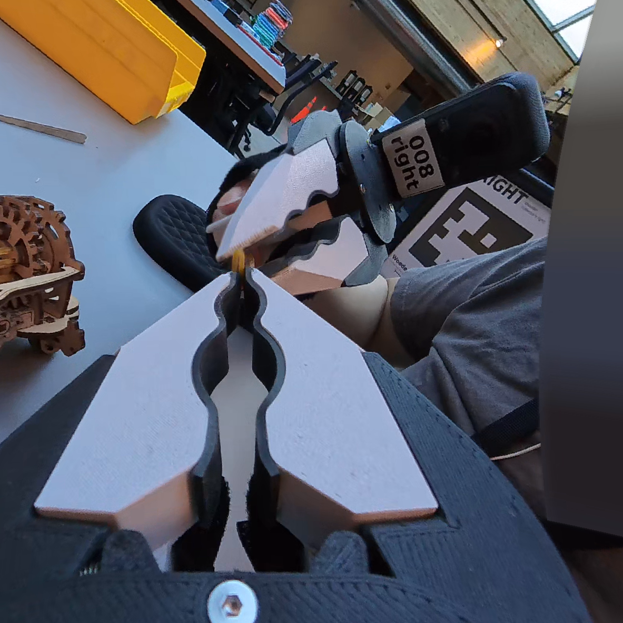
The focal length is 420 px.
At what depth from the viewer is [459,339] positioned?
370mm

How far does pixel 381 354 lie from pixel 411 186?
24.3 cm

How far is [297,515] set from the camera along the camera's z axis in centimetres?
7.1

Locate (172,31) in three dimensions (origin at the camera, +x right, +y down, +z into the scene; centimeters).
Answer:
(-21.3, -42.4, 61.7)

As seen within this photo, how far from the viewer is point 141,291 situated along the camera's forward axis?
299 mm

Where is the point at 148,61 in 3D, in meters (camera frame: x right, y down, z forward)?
(-0.189, -0.287, 0.464)

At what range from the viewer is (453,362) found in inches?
13.90

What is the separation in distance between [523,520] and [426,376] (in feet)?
0.983

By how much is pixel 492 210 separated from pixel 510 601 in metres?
0.816

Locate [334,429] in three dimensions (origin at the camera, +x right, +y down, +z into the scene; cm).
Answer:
(0.4, 2.2, 7.9)

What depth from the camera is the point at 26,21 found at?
43.6 centimetres

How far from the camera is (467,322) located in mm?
374

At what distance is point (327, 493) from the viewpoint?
0.067 meters

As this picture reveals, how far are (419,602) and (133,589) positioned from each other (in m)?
0.035

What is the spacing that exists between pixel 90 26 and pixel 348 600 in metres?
0.583

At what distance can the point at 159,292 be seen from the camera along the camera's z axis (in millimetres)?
315

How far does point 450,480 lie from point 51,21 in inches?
23.47

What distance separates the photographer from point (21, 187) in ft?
0.901
